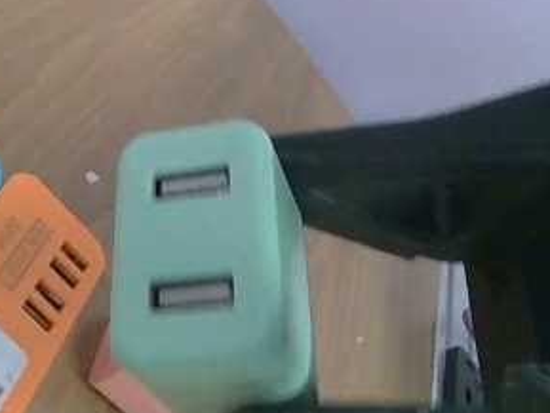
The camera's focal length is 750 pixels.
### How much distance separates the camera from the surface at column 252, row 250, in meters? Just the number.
0.111

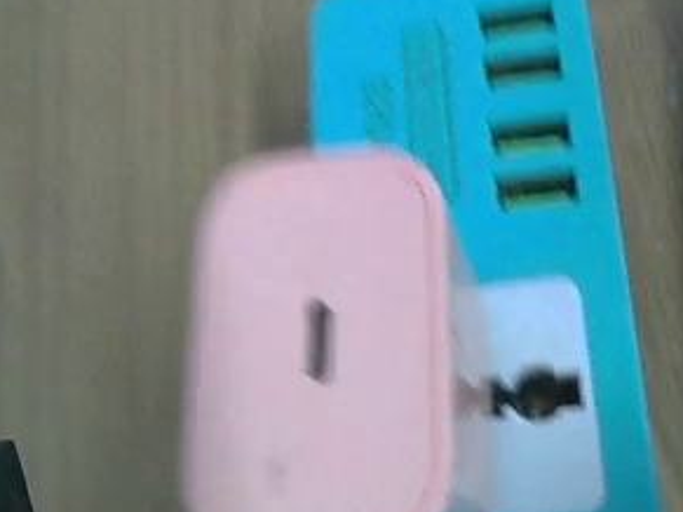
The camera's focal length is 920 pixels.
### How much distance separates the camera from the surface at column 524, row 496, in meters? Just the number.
0.130

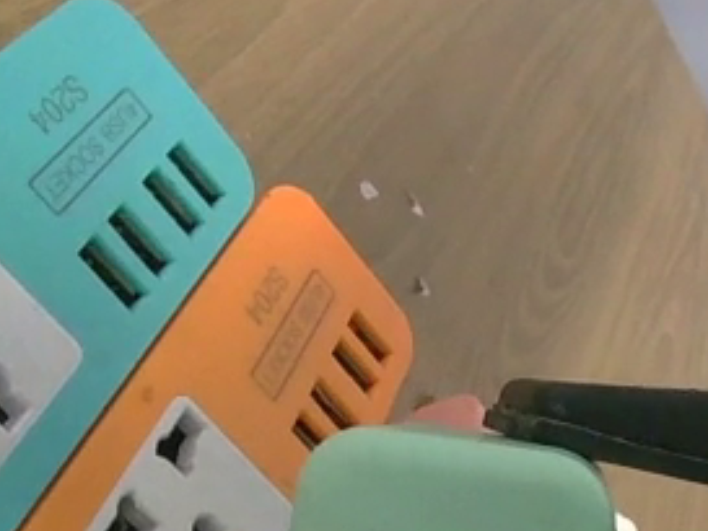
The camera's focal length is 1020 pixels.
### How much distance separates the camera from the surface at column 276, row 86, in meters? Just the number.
0.275

